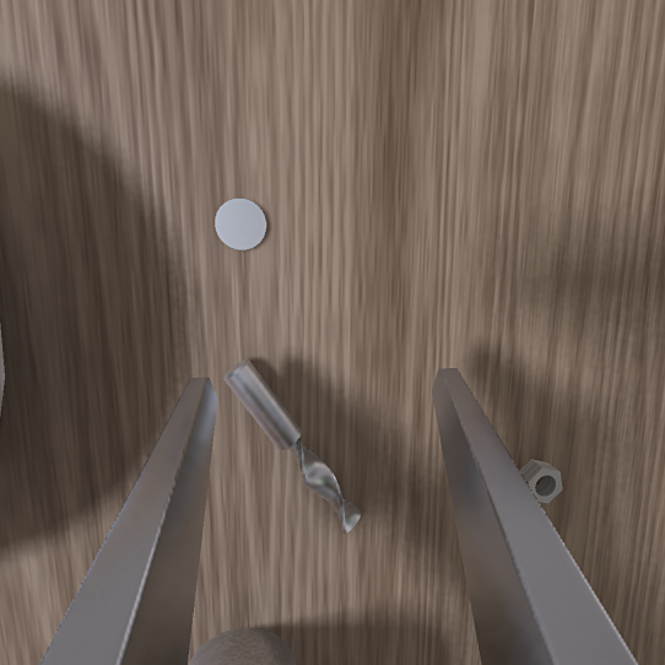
[request] From this vantage point, how far off is the coin at <241, 223>? (in centimetres) A rough figure will do. Format: JSON
[reply] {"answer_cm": 15}
[request] Which one is more in the foreground, the surface at <576, 362> or the surface at <3, 156>? Format: JSON
[reply] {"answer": "surface at <3, 156>"}
[request] what is distance of the nut at <546, 482> to the camera
(in centimetres) A rough figure will do. Format: JSON
[reply] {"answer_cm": 19}
[request] Which sits closer to the camera, the surface at <528, 387> or the surface at <365, 227>, in this frame? Format: JSON
[reply] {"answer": "surface at <365, 227>"}
[request] Give the depth of the surface at <380, 160> relative to the camera. (in centimetres) A rough figure will do. Format: JSON
[reply] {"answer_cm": 15}
[request] Please report the distance between the lens and the surface at <301, 25>. (in centimetres) A rough figure will do. Format: JSON
[reply] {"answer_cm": 14}
